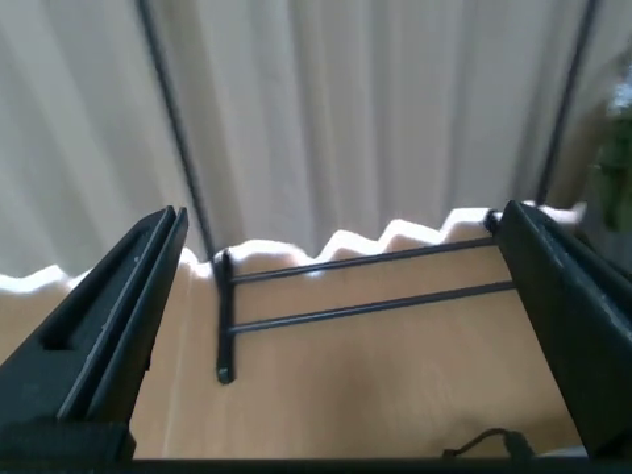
Question: So how far is pixel (195, 327) from pixel (394, 77)?
A: 746 mm
B: 1600 mm
C: 348 mm
Answer: A

Question: How far into the scene is pixel (432, 266), counting from the camera?
A: 1969 mm
B: 1129 mm
Answer: B

Question: How far off is pixel (103, 195) from whoever took this picture?
A: 1049 mm
B: 651 mm
Answer: A

Question: I need the actual distance from pixel (103, 195) to pixel (432, 266), not the on-screen one.
A: 858 mm
B: 565 mm
Answer: A

Question: Where along the depth axis is pixel (579, 132), counting from the camera?
A: 645 mm
B: 1054 mm
Answer: B

